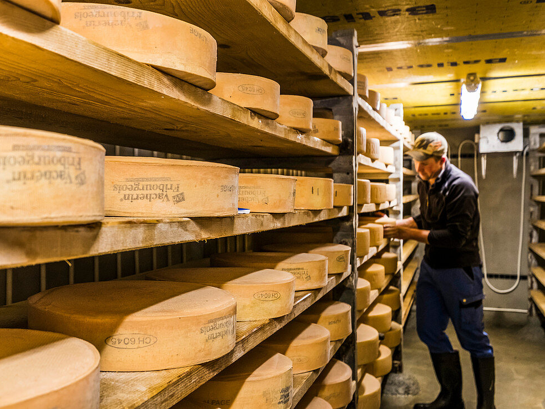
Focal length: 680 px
<question>width of the blue work trousers at pixel (453, 307)?</question>
<answer>1.4 feet</answer>
<question>Length of the camouflage cap at pixel (428, 146) (longest side)?</question>
<answer>0.8 feet</answer>
<question>Not the pixel distance, the real one: how far is the blue work trousers at pixel (453, 307) from the camouflage cap at pixel (428, 146)?</question>
<answer>3.3 feet</answer>
<question>What's the span of the man at pixel (448, 272) along its longest direction?</question>
<answer>5.5 feet</answer>
<question>Distance between the man at pixel (448, 272) and the black rubber boot at pixel (447, 382) please</question>
<answer>2.3 feet</answer>
<question>Let's figure out how wide the camouflage cap at pixel (428, 146) is.</question>
<answer>0.5 feet</answer>
<question>Guess how far the camouflage cap at pixel (428, 146) is from the lens.</question>
<answer>13.9 feet</answer>
